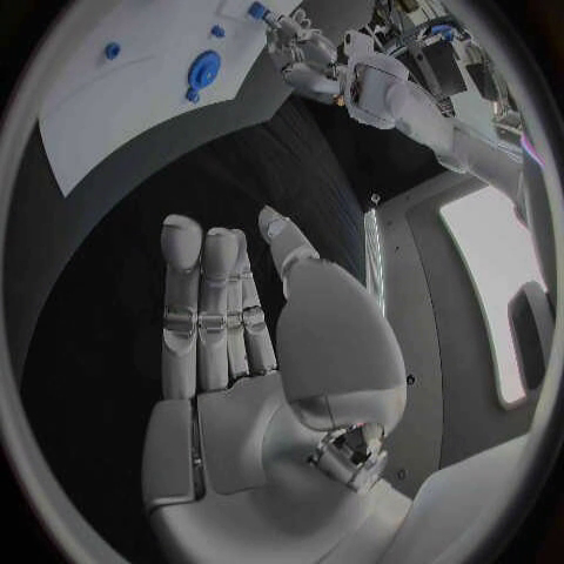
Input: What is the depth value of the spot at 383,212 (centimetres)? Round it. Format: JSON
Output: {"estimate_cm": 236}
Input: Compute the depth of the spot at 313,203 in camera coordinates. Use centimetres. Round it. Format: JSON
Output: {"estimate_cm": 137}
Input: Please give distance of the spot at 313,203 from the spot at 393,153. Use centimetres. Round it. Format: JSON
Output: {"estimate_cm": 199}
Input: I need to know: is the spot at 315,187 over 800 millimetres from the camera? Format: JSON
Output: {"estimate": true}
